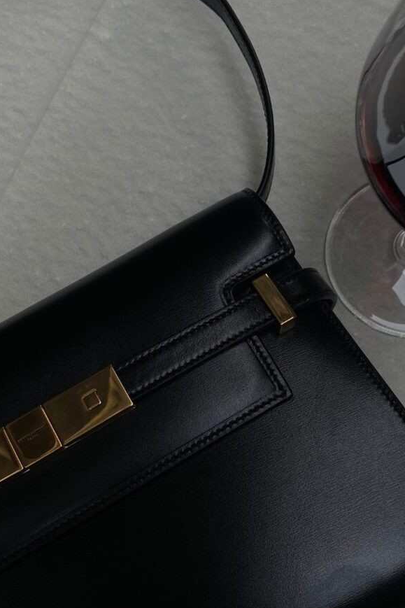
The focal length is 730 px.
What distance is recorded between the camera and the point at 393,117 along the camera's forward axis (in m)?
0.36

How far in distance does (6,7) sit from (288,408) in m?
0.41

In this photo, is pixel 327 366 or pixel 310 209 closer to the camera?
pixel 327 366

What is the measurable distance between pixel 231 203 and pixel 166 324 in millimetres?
84

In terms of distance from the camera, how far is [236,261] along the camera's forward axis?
1.35ft

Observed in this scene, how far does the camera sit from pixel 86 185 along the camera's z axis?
55 cm

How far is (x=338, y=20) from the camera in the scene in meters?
0.58

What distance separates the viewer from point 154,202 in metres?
0.55

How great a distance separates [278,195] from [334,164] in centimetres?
5

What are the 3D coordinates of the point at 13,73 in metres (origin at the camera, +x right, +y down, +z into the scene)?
(-0.15, -0.18, 0.58)

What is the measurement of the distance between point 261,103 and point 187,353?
9.9 inches

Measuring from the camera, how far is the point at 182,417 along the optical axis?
391 mm

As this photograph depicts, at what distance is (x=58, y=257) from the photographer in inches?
21.3

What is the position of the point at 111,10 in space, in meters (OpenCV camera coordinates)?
(-0.07, -0.23, 0.59)

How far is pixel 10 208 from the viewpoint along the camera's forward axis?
1.82 ft

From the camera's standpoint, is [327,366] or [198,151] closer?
[327,366]

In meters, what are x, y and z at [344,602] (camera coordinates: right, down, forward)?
(0.08, 0.16, 0.38)

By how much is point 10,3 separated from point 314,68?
249mm

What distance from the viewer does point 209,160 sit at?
557 millimetres

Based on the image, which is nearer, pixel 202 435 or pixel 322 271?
pixel 202 435

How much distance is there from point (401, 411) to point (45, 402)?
0.20m
